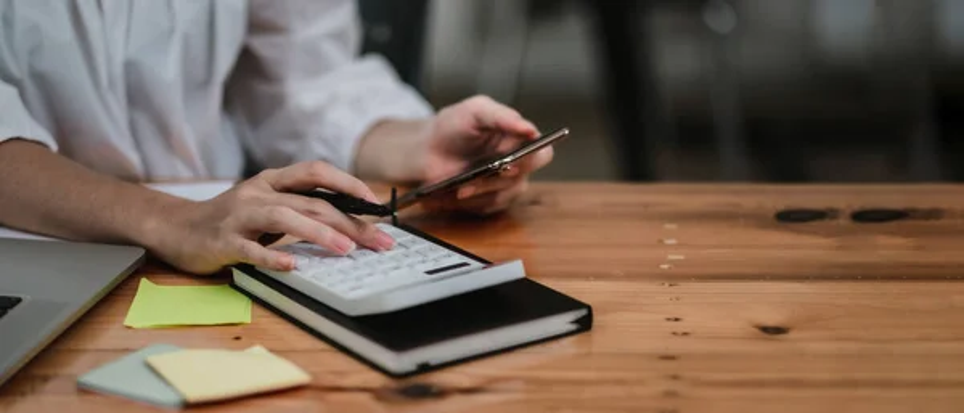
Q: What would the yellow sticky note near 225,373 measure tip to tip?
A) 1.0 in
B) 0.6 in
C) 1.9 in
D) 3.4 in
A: D
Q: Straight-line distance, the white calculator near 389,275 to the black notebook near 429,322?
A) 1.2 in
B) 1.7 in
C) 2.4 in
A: C
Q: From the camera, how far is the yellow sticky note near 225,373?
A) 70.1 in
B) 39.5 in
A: B
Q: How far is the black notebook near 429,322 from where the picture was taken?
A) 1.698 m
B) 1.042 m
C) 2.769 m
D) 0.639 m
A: B
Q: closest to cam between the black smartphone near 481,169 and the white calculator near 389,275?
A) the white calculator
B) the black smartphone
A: A
